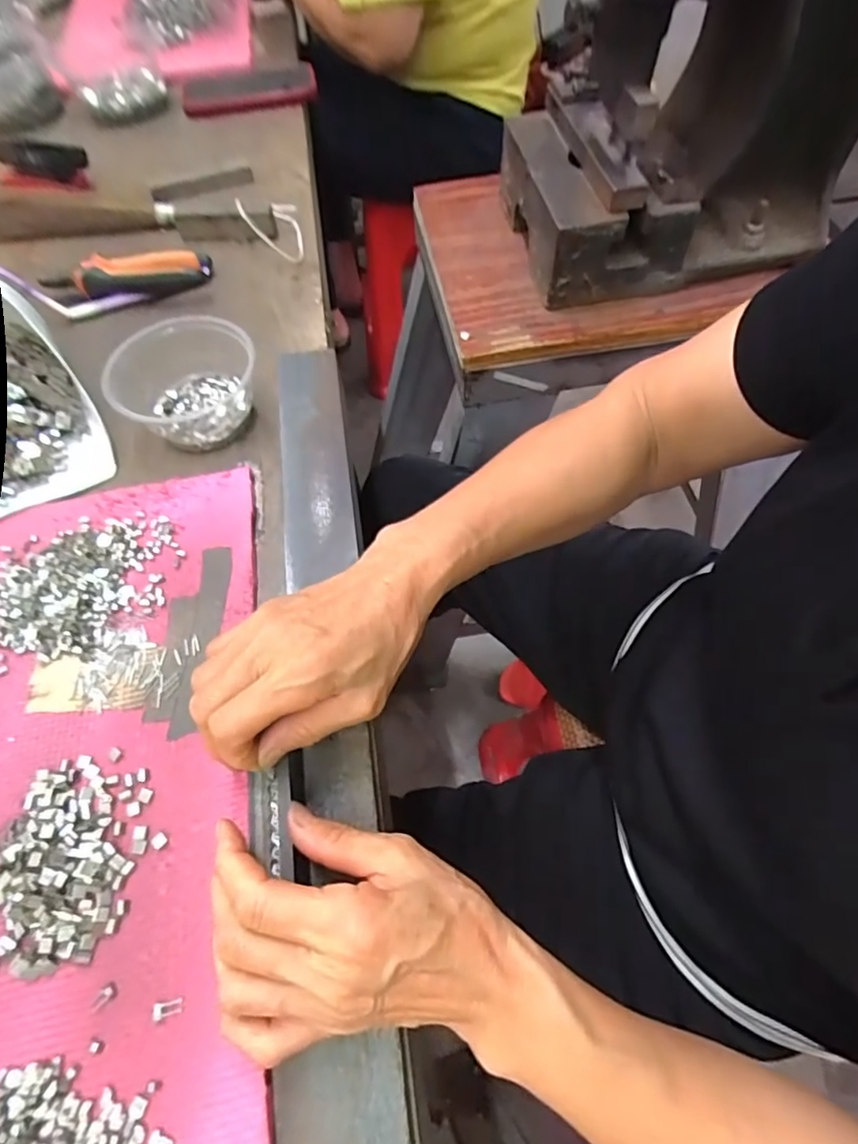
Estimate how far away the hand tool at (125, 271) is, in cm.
51.4
